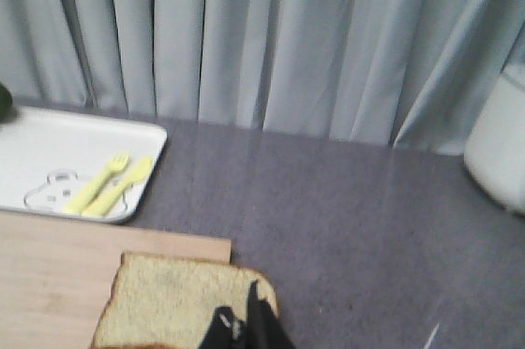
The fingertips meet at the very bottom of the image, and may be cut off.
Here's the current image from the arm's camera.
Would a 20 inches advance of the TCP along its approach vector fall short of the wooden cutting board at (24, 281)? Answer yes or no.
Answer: No
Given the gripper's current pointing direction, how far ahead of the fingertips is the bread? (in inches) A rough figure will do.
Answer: About 9 inches
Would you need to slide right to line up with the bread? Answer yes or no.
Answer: No
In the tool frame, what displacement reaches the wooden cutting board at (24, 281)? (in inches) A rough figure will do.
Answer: Left by 7 inches, down by 5 inches and forward by 10 inches
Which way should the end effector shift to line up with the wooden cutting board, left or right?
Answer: Left
